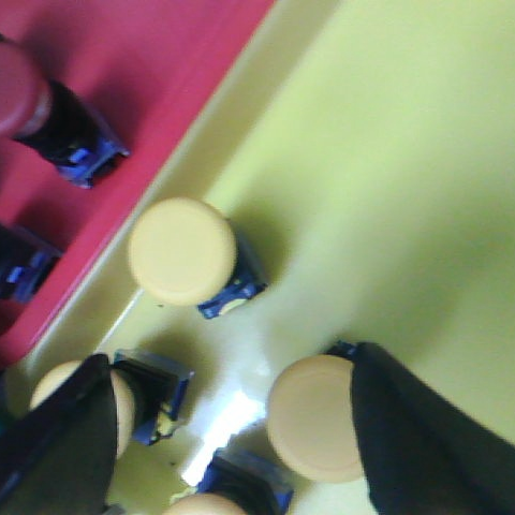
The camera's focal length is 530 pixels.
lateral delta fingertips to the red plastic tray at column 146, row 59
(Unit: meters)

Should be 0.047 meters left.

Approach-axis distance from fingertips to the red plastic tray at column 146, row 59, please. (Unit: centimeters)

About 19.8 centimeters.

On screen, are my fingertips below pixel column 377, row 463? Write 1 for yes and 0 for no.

0.

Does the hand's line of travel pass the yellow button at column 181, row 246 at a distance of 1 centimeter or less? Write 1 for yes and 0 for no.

0

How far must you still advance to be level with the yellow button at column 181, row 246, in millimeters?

Still 74 millimeters.

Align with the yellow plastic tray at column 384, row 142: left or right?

Right, I think.

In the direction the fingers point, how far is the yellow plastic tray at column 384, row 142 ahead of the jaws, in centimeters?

15.1 centimeters along the approach axis.

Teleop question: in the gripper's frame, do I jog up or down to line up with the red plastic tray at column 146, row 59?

Move the gripper up.

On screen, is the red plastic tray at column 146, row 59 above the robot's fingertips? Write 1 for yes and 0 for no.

1.

